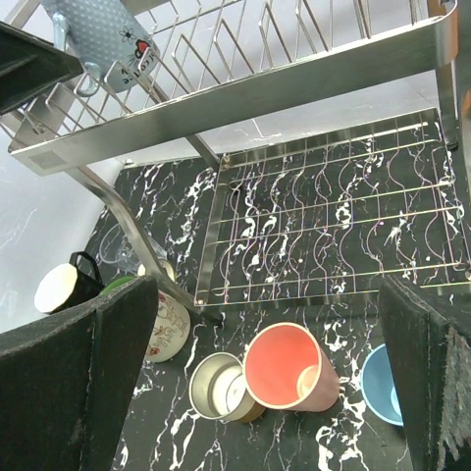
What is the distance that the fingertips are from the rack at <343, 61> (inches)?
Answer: 6.0
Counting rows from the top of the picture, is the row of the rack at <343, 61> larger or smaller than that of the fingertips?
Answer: smaller
